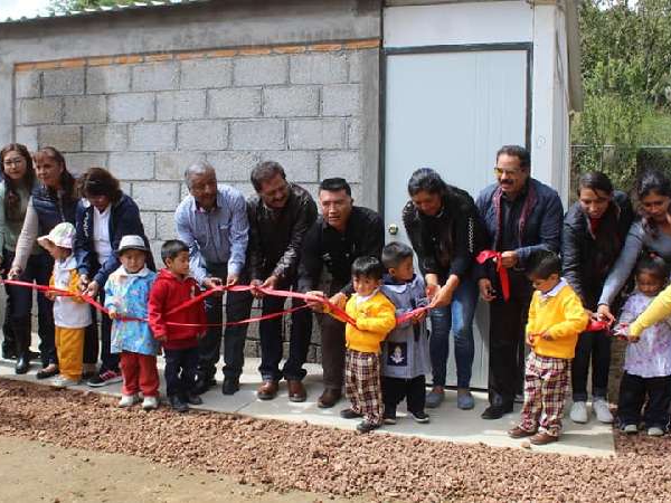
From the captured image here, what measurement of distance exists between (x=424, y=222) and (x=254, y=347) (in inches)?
92.4

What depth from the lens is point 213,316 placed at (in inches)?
226

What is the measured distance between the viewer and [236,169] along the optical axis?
6749 mm

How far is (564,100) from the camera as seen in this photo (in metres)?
10.8

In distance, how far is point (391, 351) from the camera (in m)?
4.98

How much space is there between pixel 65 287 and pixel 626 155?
13.0 meters

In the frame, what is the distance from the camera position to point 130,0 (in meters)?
15.4

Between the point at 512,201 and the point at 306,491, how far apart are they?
2.35 m

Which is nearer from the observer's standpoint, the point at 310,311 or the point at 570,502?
the point at 570,502

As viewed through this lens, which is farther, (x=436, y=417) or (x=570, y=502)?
(x=436, y=417)

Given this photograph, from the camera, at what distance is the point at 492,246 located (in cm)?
524

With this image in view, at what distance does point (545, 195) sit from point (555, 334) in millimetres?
1019

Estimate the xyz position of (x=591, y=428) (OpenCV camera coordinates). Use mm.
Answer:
(1636, 1135, 4957)

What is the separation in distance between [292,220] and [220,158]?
1554 mm

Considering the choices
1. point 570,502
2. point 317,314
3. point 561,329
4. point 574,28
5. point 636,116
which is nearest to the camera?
point 570,502

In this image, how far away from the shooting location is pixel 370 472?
13.7 ft

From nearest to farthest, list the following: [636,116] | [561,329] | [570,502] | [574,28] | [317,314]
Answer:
1. [570,502]
2. [561,329]
3. [317,314]
4. [574,28]
5. [636,116]

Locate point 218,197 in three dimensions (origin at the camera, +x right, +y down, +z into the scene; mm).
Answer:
(-845, -392, 5554)

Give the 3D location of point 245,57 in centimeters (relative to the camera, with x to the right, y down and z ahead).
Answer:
(-78, -168, 665)

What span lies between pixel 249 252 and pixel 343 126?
141 centimetres

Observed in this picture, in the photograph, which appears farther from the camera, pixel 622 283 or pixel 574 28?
pixel 574 28

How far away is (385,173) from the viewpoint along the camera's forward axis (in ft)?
20.1

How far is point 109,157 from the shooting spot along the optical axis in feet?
23.8
